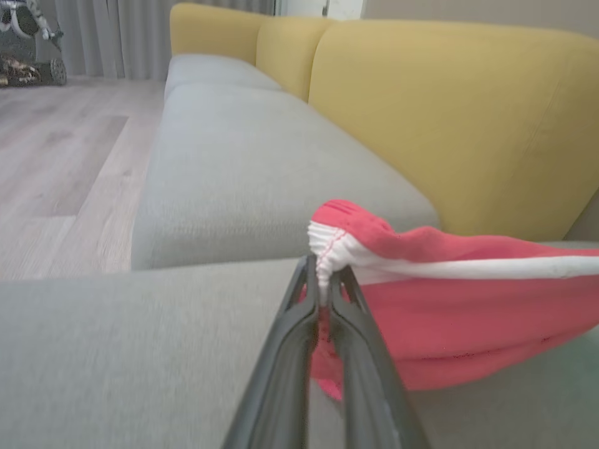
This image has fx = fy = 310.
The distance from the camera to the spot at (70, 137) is 155.8 centimeters.
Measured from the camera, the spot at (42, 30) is 231.3 centimeters away.
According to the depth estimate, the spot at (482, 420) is 19.5 centimeters from the camera.
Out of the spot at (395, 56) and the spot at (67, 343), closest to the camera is the spot at (67, 343).
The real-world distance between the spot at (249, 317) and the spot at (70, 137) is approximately 176.1 centimeters.
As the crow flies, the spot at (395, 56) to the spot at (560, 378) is 81.7 centimeters.
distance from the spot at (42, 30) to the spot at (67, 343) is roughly 309.3 centimeters
